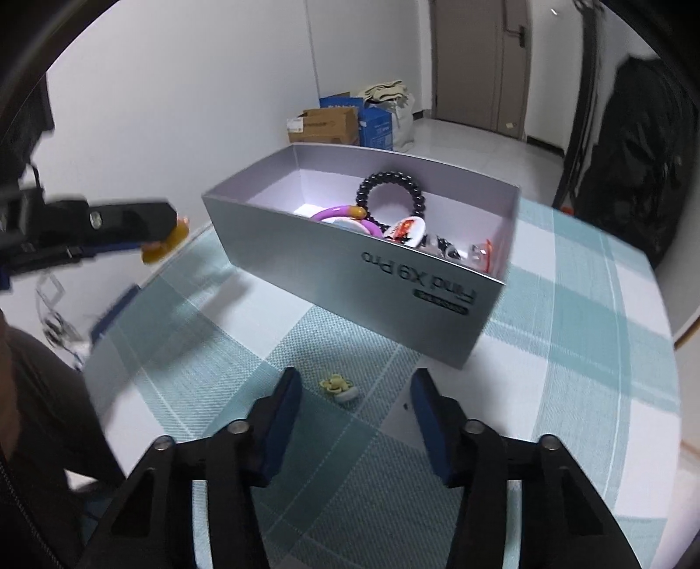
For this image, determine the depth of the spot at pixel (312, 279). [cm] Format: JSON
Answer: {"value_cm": 14.2}
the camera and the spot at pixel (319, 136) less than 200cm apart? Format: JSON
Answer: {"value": true}
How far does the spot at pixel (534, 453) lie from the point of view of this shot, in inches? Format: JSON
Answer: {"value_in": 2.4}
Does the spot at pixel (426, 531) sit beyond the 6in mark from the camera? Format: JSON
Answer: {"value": false}
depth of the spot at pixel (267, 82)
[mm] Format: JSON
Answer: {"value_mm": 763}
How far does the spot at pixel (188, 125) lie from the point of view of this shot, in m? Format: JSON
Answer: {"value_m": 0.621}
